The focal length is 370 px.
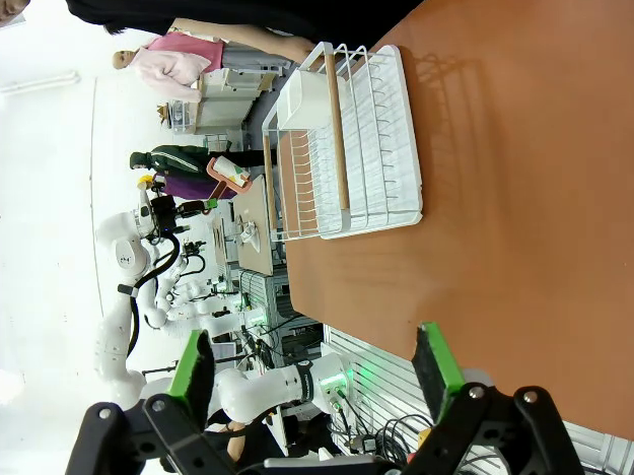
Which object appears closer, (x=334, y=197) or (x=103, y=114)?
(x=334, y=197)

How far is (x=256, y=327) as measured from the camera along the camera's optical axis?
220.6 centimetres

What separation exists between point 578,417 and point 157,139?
3.812 m

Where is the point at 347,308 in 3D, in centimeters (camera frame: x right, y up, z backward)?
(7.8, -18.1, -93.2)

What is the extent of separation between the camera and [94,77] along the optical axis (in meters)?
3.173

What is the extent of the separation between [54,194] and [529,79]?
3836 millimetres

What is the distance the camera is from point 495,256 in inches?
17.53

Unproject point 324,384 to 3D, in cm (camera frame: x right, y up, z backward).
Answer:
(2.1, -43.9, -104.3)

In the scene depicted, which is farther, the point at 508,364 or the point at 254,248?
the point at 254,248

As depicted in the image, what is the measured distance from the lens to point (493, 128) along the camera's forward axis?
1.391 ft

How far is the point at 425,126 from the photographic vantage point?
56.3cm

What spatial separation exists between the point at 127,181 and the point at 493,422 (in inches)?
146.80

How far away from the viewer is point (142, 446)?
0.281ft

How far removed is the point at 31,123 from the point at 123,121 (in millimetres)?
1077

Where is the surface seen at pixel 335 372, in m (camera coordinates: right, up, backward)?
(0.056, -0.414, -1.071)

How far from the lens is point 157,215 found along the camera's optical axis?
2.949 ft

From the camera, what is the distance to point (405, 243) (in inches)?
25.90

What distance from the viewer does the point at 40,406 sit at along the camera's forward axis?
2632 millimetres

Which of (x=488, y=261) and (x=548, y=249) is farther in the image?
(x=488, y=261)

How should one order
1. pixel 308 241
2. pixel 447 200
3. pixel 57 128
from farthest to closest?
pixel 57 128 > pixel 308 241 > pixel 447 200

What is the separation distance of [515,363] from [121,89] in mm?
4068

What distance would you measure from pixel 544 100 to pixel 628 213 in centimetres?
15.9

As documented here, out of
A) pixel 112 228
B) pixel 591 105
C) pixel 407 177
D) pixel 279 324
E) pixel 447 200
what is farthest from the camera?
pixel 279 324
